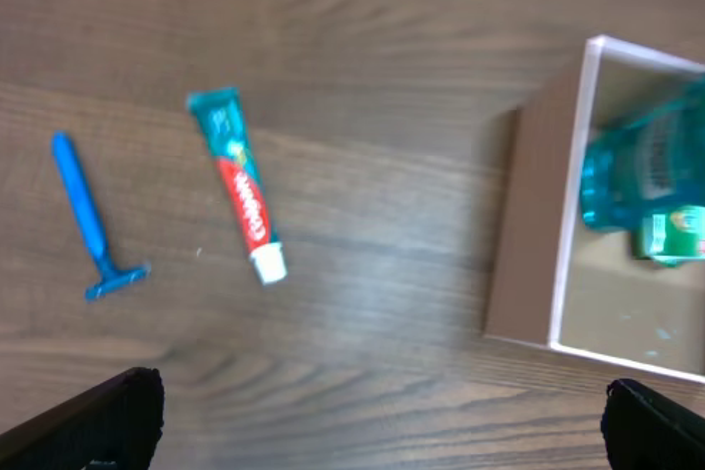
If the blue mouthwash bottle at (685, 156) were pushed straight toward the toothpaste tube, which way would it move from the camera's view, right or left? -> left
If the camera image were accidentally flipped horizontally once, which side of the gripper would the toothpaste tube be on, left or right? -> right
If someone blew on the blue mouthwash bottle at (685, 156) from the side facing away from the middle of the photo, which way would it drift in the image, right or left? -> left
